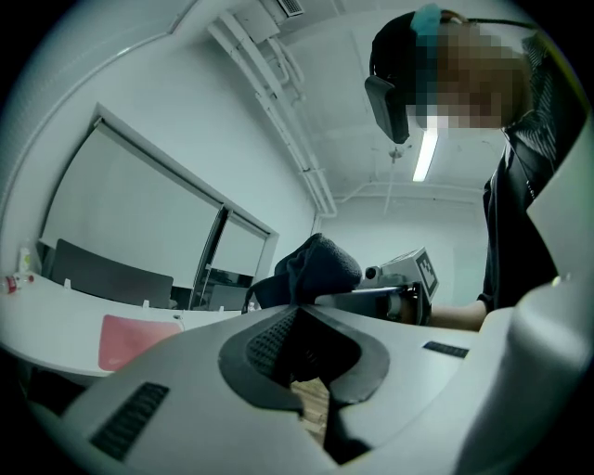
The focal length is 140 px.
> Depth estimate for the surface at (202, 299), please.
~115.2cm.
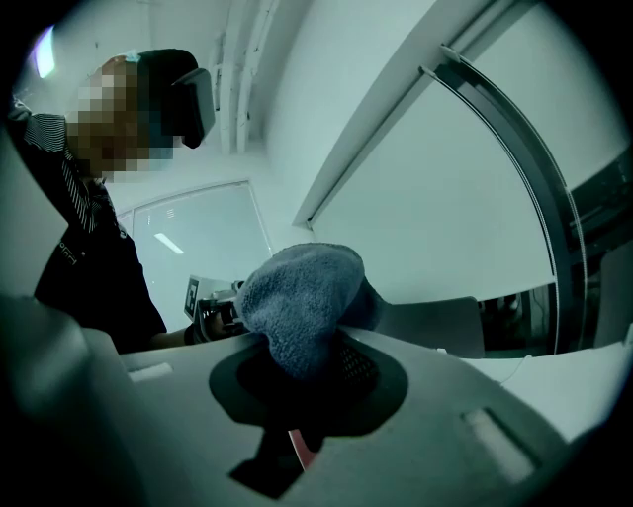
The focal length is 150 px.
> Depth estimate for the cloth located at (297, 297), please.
~8.4cm.
